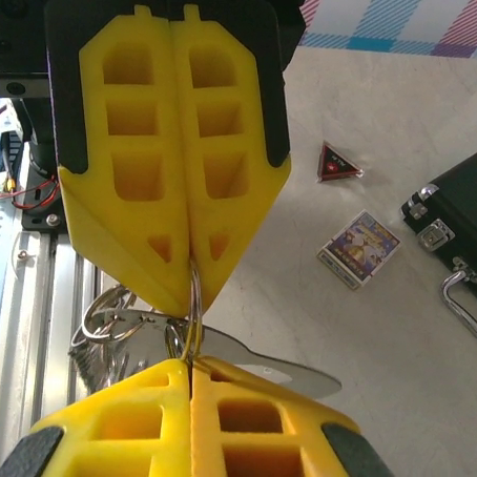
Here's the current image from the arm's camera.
1. To centre the red triangle in a zoomed-in view, which direction should the image itself be dragged, left or right?
A) right
B) left
B)
2. Relative to the red triangle, is the camera's pointing error a leftward one?
A) no
B) yes
B)
